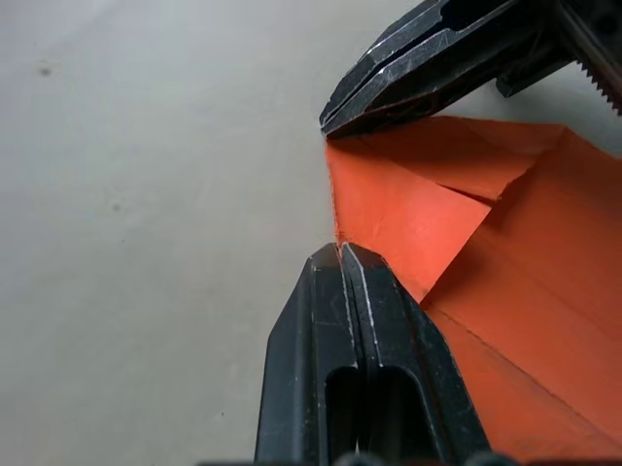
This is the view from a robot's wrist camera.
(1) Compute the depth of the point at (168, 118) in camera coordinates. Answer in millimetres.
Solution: Roughly 127 millimetres
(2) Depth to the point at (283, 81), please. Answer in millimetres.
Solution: Roughly 141 millimetres
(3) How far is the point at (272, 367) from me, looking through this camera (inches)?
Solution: Roughly 2.4 inches
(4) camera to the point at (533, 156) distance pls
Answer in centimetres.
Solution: Roughly 12.7 centimetres
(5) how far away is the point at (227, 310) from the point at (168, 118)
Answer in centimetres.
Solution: Roughly 7.0 centimetres
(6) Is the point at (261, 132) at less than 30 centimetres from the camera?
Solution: Yes
